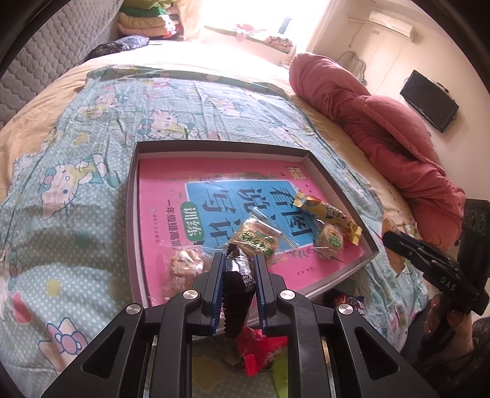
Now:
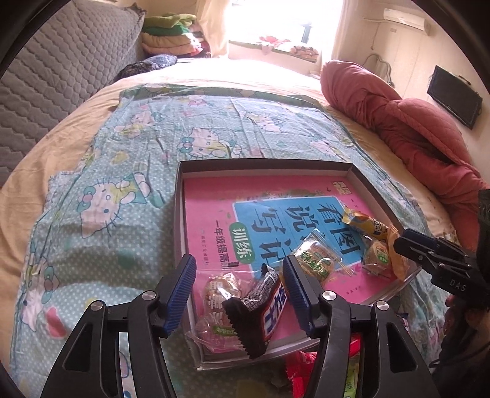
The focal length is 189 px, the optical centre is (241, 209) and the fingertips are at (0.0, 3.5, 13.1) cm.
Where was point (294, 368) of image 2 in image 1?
[244, 345]
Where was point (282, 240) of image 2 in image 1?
[232, 220]
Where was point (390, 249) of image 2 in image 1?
[345, 234]
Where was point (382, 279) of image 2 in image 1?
[334, 262]
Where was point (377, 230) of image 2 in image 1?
[329, 214]
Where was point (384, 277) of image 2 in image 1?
[337, 260]
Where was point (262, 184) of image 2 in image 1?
[216, 166]
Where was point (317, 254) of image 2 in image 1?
[259, 233]
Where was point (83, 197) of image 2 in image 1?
[44, 179]
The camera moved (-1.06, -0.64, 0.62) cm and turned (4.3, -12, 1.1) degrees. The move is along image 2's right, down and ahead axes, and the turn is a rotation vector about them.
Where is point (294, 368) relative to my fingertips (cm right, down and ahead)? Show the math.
In image 1: (244, 345)
Lens distortion: too large to triangulate
Depth by eye: about 9.4 cm
Right of the camera: about 3.7 cm
Down from the camera: about 11.2 cm
From the fingertips = (right, down, depth) - fingertips = (3.7, 11.2, 9.4) - (0.0, 3.5, 13.1) = (3.7, 7.7, -3.7) cm
Is that point where the fingertips would close? no
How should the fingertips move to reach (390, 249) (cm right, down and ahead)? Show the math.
In image 1: (345, 234)
Lens distortion: too large to triangulate
Depth by eye: about 17.8 cm
Right of the camera: about 18.6 cm
Down from the camera: about 4.9 cm
From the fingertips = (right, down, depth) - fingertips = (18.6, 4.9, 17.8) - (0.0, 3.5, 13.1) = (18.6, 1.4, 4.7) cm
Is that point where the fingertips would close? no
